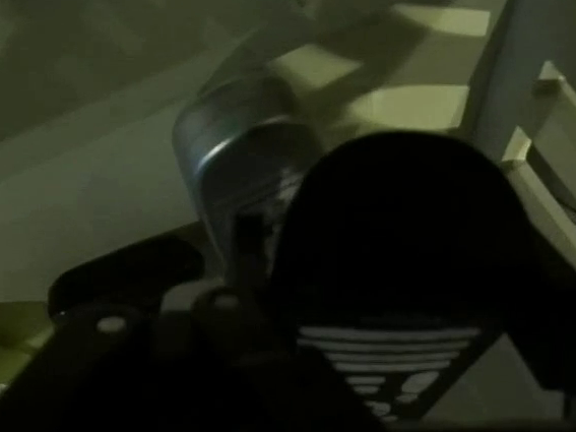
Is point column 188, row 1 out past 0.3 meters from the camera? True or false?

True

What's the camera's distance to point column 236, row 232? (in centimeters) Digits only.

15.1

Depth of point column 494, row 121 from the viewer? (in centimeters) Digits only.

28.5

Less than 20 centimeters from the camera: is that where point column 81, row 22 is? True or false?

False

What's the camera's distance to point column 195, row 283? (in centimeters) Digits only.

26.7

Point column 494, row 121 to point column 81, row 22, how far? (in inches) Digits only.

13.0

